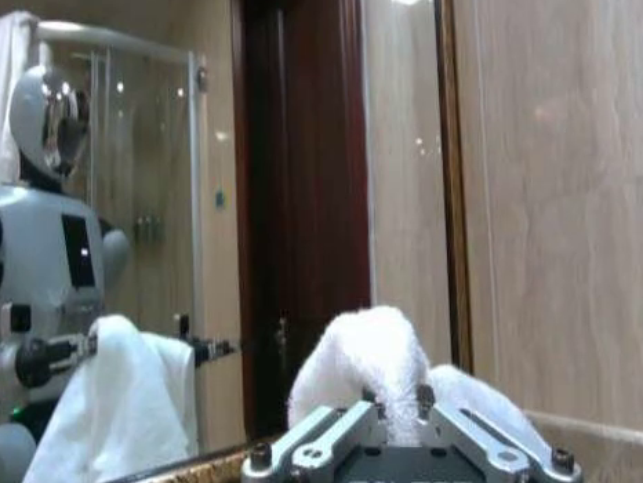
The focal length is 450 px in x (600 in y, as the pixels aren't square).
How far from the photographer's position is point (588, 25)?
696 mm

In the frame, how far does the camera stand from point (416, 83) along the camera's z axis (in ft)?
3.356

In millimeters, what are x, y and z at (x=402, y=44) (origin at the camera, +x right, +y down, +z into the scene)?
(193, -350, 1063)

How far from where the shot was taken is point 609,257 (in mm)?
657

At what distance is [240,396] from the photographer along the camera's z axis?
1777 millimetres

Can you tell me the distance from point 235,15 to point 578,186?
1517mm

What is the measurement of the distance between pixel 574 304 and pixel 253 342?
3.880ft

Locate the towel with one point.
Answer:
(364, 347)

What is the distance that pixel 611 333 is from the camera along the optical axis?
0.651m

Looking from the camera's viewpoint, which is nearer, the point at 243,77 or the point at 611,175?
the point at 611,175

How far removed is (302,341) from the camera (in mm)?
1554

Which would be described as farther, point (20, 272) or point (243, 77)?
point (243, 77)

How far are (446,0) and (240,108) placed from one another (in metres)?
1.102

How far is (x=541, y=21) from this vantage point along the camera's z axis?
76.6 centimetres

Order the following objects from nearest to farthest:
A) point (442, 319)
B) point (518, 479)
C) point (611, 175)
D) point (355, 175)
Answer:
point (518, 479) → point (611, 175) → point (442, 319) → point (355, 175)

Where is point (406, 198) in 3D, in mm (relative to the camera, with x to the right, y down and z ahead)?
(199, -76, 1039)

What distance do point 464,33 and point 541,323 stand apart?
0.458 metres

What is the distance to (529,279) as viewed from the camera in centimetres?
77.3
